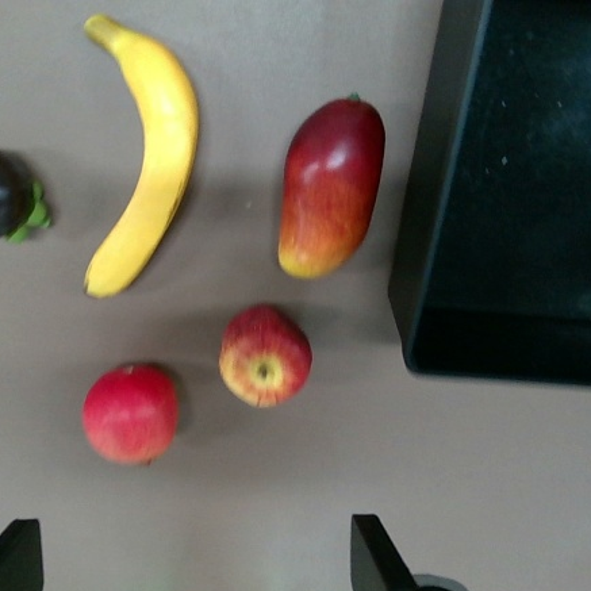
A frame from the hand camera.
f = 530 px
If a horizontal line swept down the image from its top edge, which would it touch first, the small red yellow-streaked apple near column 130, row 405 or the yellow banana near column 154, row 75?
the yellow banana
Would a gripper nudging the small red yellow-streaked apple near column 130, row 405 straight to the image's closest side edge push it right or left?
left
